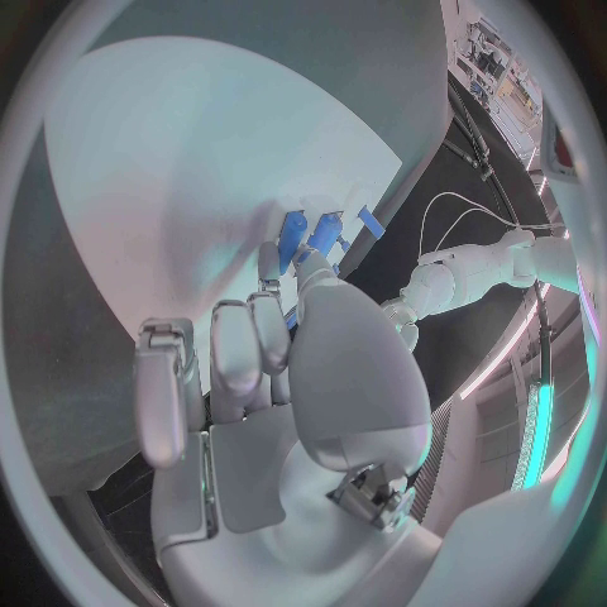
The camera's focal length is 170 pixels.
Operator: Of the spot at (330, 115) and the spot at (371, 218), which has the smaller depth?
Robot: The spot at (330, 115)
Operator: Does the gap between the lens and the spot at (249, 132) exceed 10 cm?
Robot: No
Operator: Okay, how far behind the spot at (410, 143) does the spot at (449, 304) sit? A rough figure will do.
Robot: 9 cm
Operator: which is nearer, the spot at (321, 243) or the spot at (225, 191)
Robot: The spot at (225, 191)
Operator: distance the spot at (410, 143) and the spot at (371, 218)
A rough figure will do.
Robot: 14 cm
